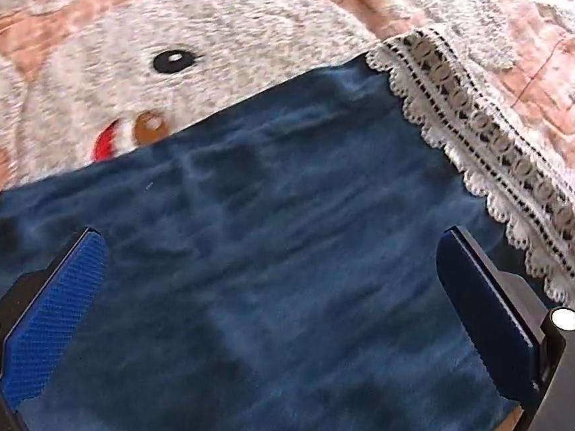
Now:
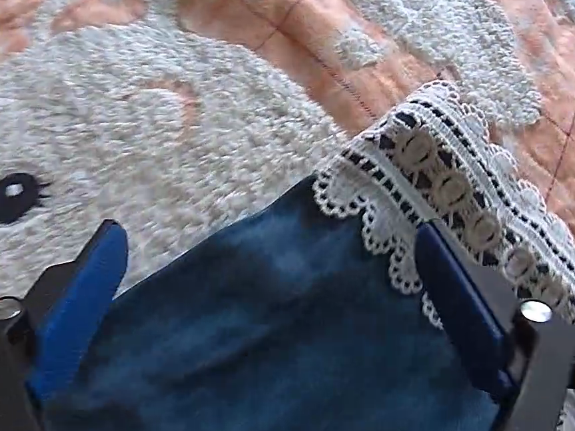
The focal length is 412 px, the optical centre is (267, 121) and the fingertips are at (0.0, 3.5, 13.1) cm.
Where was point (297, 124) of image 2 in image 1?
[359, 40]
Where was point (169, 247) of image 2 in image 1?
[280, 80]
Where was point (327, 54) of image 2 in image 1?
[380, 9]
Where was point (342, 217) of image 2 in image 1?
[379, 70]
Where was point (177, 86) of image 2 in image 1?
[289, 16]
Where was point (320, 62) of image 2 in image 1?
[376, 13]
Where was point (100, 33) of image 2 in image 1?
out of view
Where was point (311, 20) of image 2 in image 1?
out of view
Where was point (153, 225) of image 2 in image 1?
[271, 75]
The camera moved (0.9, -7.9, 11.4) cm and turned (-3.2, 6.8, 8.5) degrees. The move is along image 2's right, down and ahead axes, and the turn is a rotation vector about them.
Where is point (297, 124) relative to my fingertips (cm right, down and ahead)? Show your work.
In image 1: (359, 40)
Lens distortion: small
With the camera's turn undone = (359, 40) rotated by (3.2, -6.8, -8.5) degrees = (295, 8)
Parallax in y = 8 - 124 = -116 px
Pixels from centre = 8 - 121 = -113 px
Depth = (focal length * move down - pixels from centre * move ahead) / parallax = (412 * (-7.9) - (-113) * 11.4) / (-116) = (-3254.8 - (-1288.2)) / (-116) = -1966.6 / (-116) = 17.0 cm
Right of the camera = (x - centre x) * depth / focal length = (297 - 267) * 17.0 / 412 = 1.2 cm
Down from the camera = (y - centre y) * depth / focal length = (124 - 121) * 17.0 / 412 = 0.1 cm
Offset = (right, down, depth) - fingertips = (1.2, 0.1, 17.0) - (0.0, 3.5, 13.1) = (1.2, -3.4, 3.9) cm
Would closing now pinch that exact spot? no
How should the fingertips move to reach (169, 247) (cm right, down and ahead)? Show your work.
In image 1: (280, 80)
Lens distortion: small
With the camera's turn undone = (280, 80) rotated by (3.2, -6.8, -8.5) degrees = (223, 59)
Parallax in y = 59 - 247 = -188 px
Pixels from centre = 59 - 121 = -62 px
Depth = (focal length * move down - pixels from centre * move ahead) / parallax = (412 * (-7.9) - (-62) * 11.4) / (-188) = (-3254.8 - (-706.8)) / (-188) = -2548 / (-188) = 13.6 cm
Right of the camera: about -3.4 cm
Down from the camera: about 4.4 cm
Offset = (right, down, depth) - fingertips = (-3.4, 4.4, 13.6) - (0.0, 3.5, 13.1) = (-3.4, 0.9, 0.5) cm
Would closing now pinch that exact spot? maybe
